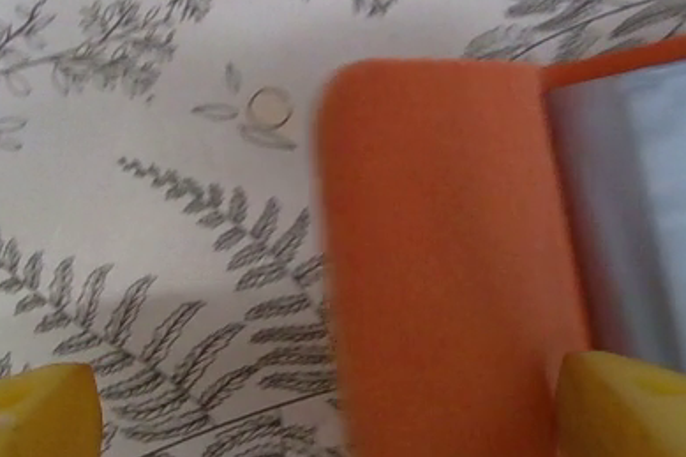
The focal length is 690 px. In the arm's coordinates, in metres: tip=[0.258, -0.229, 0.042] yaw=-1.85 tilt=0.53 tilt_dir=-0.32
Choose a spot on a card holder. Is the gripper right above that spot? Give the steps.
Card holder: pixel (432, 300)
Spot straight below the gripper: (323, 347)
Error right in the picture ≈ 0.015 m
Error up in the picture ≈ 0.012 m
Picture right, in the arm's axes = (cos(yaw), sin(yaw)) = (cos(-1.85), sin(-1.85)) = (-0.276, -0.961)
Picture up, in the arm's axes = (-sin(yaw), cos(yaw)) = (0.961, -0.276)
Move = error right × picture right + error up × picture up = 0.015 × (-0.276, -0.961) + 0.012 × (0.961, -0.276) = (0.007, -0.018) m
Goal = tip + move = (0.258, -0.229) + (0.007, -0.018) = (0.265, -0.247) m
Length of the move = √(0.007² + (-0.018)²) = 0.019 m
Lined up (within 0.02 m)? 0.019 < 0.02, so yes
